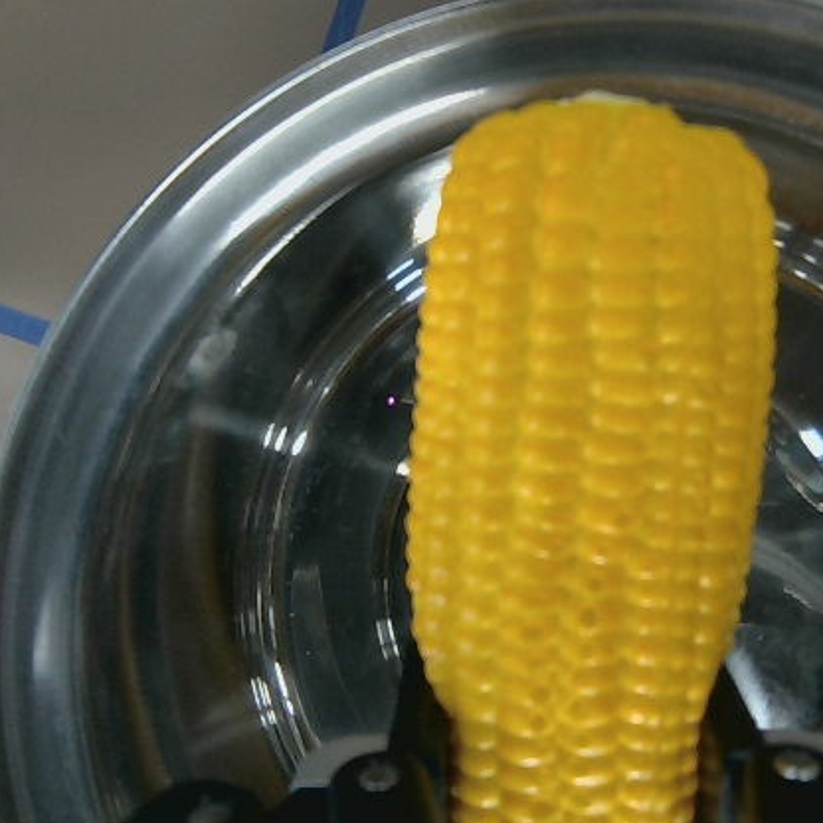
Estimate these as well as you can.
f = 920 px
how far should the hand go to the side and up or down to be in front of the corn seen at (592, 388)
1) right 0.3 cm and down 5.7 cm
2) right 0.3 cm and up 5.7 cm
2
